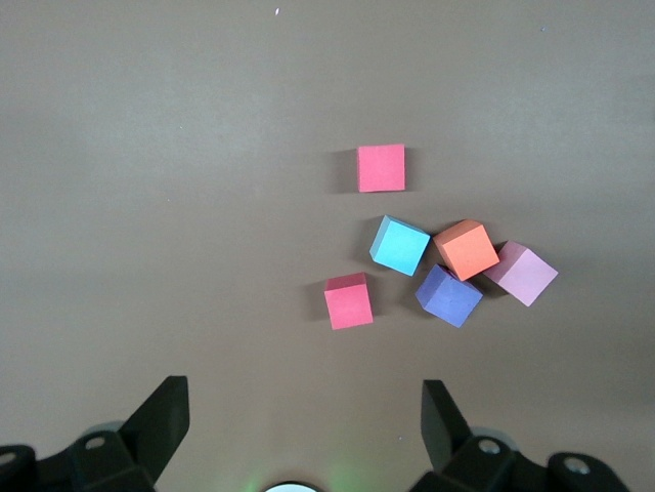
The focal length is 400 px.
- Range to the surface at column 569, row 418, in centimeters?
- 66.2 centimeters
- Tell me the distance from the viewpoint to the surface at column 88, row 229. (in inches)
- 23.8 inches
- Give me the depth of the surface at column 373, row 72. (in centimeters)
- 55.4 centimeters
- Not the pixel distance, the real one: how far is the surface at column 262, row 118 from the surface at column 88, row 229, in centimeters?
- 31.7 centimeters
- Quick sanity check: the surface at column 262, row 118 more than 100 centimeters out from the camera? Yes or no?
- No
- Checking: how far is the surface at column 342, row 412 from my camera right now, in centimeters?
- 66.5 centimeters
